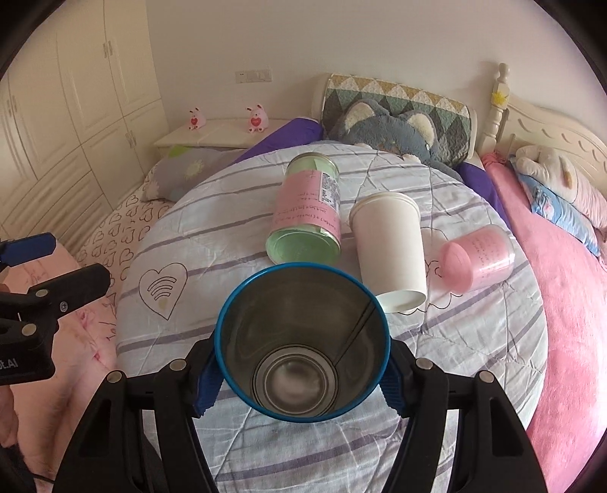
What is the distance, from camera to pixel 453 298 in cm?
20.1

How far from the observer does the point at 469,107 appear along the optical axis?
68.3 cm

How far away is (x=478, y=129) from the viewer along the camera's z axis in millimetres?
738

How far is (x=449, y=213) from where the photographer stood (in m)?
0.29

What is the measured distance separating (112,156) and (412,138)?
6.203ft

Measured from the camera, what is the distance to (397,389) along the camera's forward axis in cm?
6.7

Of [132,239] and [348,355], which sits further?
[132,239]

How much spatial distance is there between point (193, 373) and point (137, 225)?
3.951 ft

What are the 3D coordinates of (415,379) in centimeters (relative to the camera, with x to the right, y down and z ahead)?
(4.0, 4.1, 6.6)

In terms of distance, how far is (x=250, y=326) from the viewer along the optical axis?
0.10 meters

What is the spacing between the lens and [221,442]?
0.13 m

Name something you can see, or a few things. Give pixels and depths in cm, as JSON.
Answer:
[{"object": "blue cup", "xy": [304, 341], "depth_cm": 12.3}, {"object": "green-and-pink canister", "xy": [307, 211], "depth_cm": 19.2}, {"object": "pink jar", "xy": [477, 258], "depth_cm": 16.9}, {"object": "white paper cup", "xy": [391, 246], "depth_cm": 17.8}]

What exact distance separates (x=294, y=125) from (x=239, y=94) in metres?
0.67

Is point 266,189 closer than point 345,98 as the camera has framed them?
Yes

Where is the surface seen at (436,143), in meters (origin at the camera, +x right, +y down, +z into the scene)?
(0.550, -0.464, 0.733)

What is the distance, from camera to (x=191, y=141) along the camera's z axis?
1.14 metres

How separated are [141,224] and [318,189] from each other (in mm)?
1109

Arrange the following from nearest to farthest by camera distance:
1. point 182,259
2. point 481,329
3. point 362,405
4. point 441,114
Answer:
point 362,405, point 481,329, point 182,259, point 441,114
